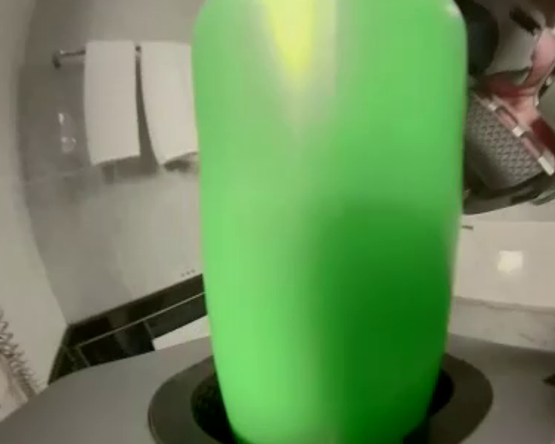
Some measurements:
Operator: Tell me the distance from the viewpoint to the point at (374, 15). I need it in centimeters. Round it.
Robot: Around 3 centimeters
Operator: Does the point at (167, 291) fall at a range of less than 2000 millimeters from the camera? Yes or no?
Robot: Yes
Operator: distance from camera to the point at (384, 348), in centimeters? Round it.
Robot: Around 4 centimeters
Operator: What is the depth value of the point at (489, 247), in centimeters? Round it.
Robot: Around 57 centimeters
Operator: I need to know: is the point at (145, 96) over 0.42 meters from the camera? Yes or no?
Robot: Yes
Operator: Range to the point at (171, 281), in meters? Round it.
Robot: Around 0.70 meters
